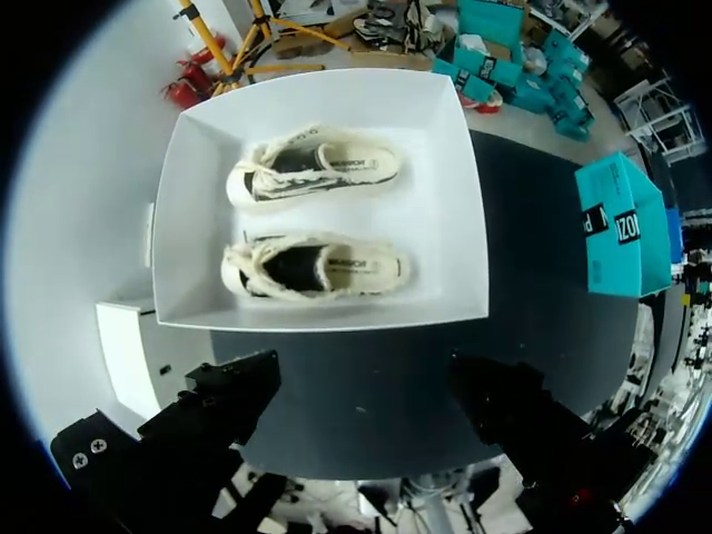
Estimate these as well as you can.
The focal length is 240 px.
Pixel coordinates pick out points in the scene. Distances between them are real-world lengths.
<question>The spot at pixel column 464, row 176 from the spot at pixel column 367, row 382, distance? Reply in plain English.</question>
<answer>From the spot at pixel column 464, row 176 to the spot at pixel column 367, row 382 it is 323mm.</answer>
<question>I need to know if the spot at pixel column 317, row 75 is closer than 100mm to the camera.</question>
<answer>no</answer>
<question>The spot at pixel column 464, row 176 further away than the spot at pixel column 203, row 288?</question>
<answer>no</answer>
